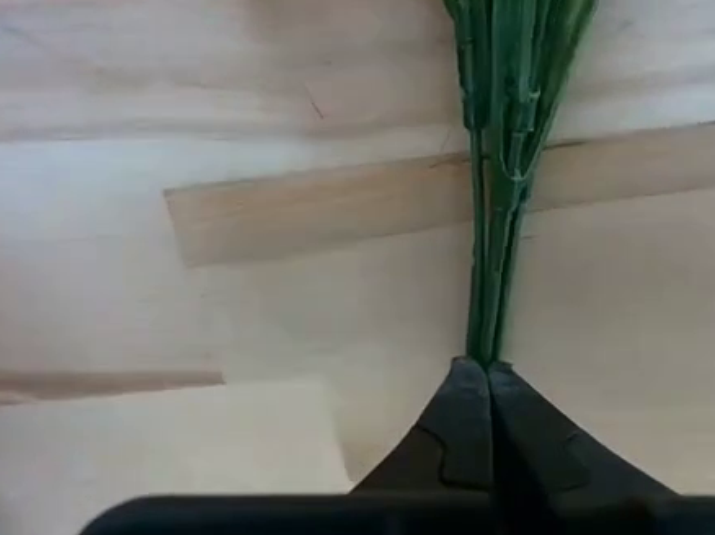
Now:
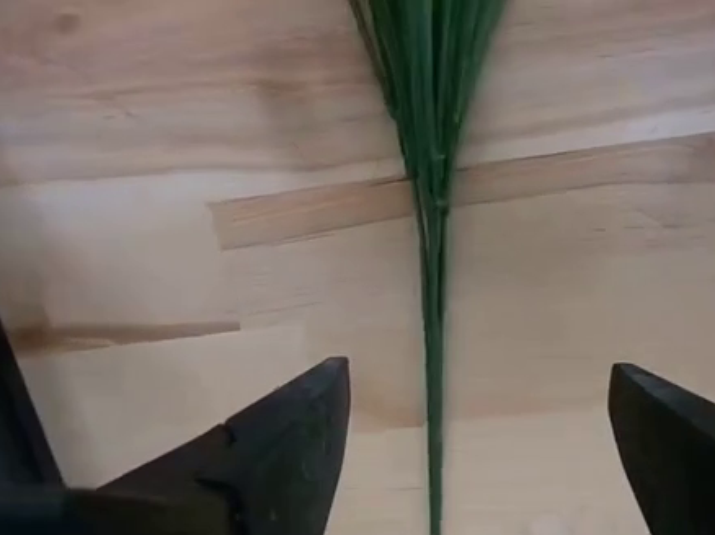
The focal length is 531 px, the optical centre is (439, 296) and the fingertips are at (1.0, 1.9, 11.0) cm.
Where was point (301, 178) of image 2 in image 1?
[315, 150]
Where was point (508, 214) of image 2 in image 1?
[643, 219]
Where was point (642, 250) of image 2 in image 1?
out of view
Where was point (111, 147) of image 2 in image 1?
out of view
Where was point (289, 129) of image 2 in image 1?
[295, 61]
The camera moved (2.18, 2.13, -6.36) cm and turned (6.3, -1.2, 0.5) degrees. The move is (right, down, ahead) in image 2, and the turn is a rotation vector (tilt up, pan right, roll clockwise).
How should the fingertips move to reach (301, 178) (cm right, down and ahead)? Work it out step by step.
Same point in image 1: (315, 150)
Lens distortion: small
Corrected for the turn = (315, 150) rotated by (-6.3, 1.2, -0.5) degrees = (328, 213)
Shift in y = 213 - 178 = 35 px
Pixels from centre = 213 - 296 = -83 px
Depth = (focal length * move down - pixels from centre * move ahead) / shift = (531 * 2.13 - (-83) * (-6.36)) / 35 = (1131.03 - 527.88) / 35 = 603.15 / 35 = 17.2 cm
Right of the camera = (x - centre x) * depth / focal length = (301 - 439) * 17.2 / 531 = -4.5 cm
Down from the camera = (y - centre y) * depth / focal length = (178 - 296) * 17.2 / 531 = -3.8 cm
Offset = (right, down, depth) - fingertips = (-4.5, -3.8, 17.2) - (1.0, 1.9, 11.0) = (-5.5, -5.7, 6.2) cm
Would the fingertips close on that exact spot? no
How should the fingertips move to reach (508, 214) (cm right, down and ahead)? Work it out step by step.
Same point in image 1: (643, 219)
Lens distortion: small
Corrected for the turn = (643, 219) rotated by (-6.3, 1.2, -0.5) degrees = (653, 276)
Shift in x = 653 - 508 = 145 px
Pixels from centre = 653 - 439 = 214 px
Depth = (focal length * move right - pixels from centre * move ahead) / shift = (531 * 2.18 - 214 * (-6.36)) / 145 = (1157.58 - (-1361.04)) / 145 = 2518.62 / 145 = 17.4 cm
Right of the camera = (x - centre x) * depth / focal length = (508 - 439) * 17.4 / 531 = 2.3 cm
Down from the camera = (y - centre y) * depth / focal length = (214 - 296) * 17.4 / 531 = -2.7 cm
Offset = (right, down, depth) - fingertips = (2.3, -2.7, 17.4) - (1.0, 1.9, 11.0) = (1.3, -4.6, 6.4) cm
Would the fingertips close on that exact spot? no
